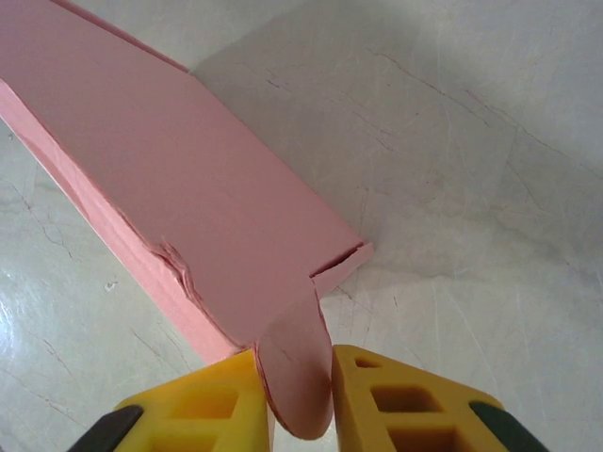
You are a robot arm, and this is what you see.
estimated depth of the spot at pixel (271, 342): 76 millimetres
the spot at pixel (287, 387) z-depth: 73 millimetres
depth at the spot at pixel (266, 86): 211 millimetres
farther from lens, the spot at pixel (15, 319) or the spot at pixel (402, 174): the spot at pixel (15, 319)
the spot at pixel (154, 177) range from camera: 95 millimetres
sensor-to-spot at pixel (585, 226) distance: 168 millimetres
